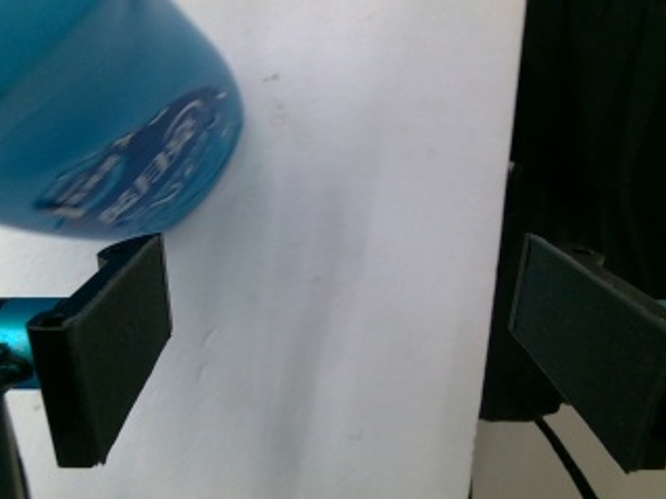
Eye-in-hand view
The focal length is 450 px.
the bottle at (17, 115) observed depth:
0.08 m.
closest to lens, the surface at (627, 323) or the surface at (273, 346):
The surface at (627, 323).
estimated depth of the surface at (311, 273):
0.22 m.
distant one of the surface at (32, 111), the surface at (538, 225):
The surface at (538, 225).
